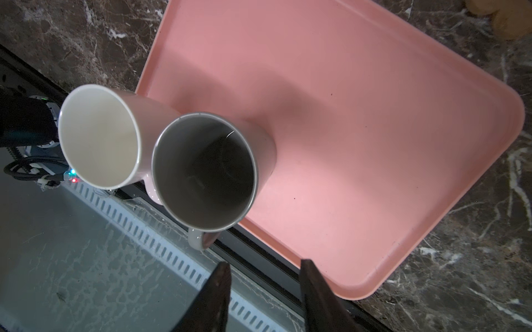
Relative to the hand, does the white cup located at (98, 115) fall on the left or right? Left.
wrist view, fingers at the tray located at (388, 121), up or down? Up.
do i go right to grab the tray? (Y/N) Y.
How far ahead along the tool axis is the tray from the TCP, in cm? 13.9 centimeters.
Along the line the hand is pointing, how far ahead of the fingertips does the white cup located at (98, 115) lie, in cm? 11.7 centimeters.
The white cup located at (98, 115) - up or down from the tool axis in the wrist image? Up.
